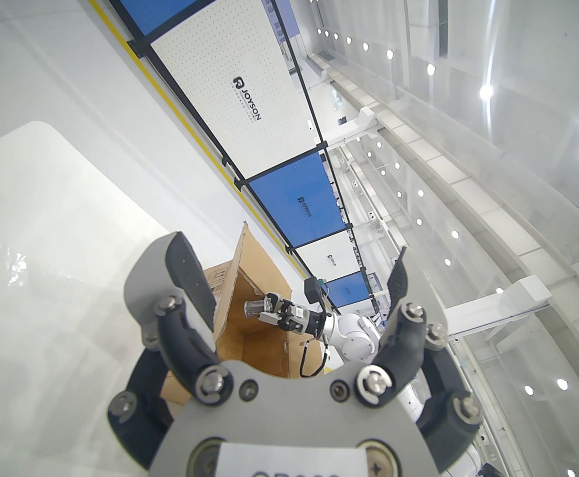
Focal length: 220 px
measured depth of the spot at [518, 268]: 436 cm
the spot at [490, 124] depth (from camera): 404 cm
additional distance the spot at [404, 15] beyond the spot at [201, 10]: 314 cm
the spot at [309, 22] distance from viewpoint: 759 cm
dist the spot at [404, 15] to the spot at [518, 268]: 638 cm
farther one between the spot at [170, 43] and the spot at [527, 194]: the spot at [527, 194]
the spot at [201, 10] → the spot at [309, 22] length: 886 cm
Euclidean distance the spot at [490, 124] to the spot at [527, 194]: 156 cm
